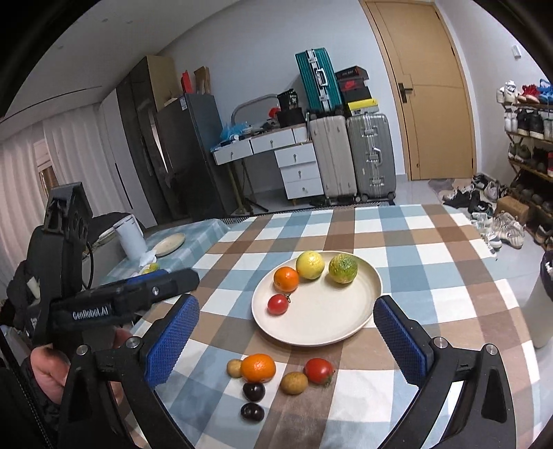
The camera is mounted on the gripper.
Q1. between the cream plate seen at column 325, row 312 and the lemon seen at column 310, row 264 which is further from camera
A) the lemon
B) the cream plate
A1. A) the lemon

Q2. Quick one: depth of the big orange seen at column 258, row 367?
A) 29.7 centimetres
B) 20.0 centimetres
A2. B) 20.0 centimetres

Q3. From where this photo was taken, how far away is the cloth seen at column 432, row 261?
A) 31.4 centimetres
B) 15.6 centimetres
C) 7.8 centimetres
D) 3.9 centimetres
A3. A) 31.4 centimetres

